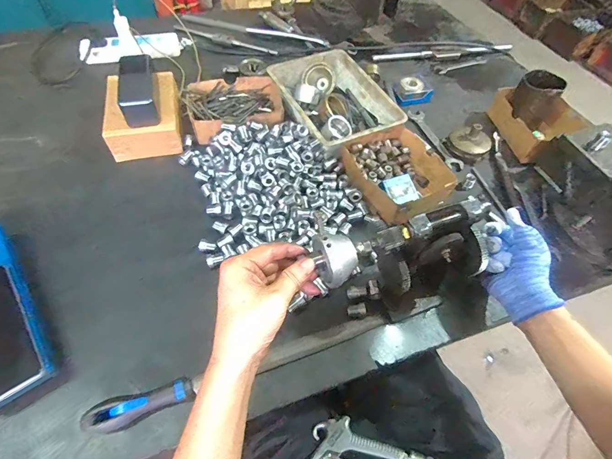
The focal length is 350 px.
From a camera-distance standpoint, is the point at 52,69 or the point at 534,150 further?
the point at 52,69

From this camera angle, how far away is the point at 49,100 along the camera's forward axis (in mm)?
706

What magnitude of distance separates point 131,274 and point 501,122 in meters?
0.744

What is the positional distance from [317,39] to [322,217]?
0.538 m

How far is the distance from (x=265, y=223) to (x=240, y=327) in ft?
0.883

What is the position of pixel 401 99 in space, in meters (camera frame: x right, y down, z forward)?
(0.203, -0.277, 0.747)

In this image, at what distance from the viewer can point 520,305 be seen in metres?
0.434

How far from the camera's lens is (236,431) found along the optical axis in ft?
0.906

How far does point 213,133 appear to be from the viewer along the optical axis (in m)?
0.631

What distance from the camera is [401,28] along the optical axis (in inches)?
40.45

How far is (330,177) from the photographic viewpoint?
23.78 inches

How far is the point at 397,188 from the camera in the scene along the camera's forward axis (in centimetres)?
57.3

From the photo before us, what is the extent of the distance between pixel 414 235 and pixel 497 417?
0.968 m

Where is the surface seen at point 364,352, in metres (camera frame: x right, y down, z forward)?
(0.076, 0.161, 0.454)

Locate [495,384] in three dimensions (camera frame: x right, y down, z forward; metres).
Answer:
(0.566, 0.463, 1.042)

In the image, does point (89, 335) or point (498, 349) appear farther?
point (498, 349)

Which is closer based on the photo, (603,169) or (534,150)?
(603,169)

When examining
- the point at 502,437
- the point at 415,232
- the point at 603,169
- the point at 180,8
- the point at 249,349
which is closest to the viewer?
the point at 249,349

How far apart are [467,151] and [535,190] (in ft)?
0.448

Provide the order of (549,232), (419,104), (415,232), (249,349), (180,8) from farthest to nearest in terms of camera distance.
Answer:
(180,8)
(419,104)
(549,232)
(415,232)
(249,349)

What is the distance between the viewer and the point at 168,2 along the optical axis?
6.685ft

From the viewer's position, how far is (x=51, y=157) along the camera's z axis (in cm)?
61.9

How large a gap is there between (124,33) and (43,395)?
2.387 ft
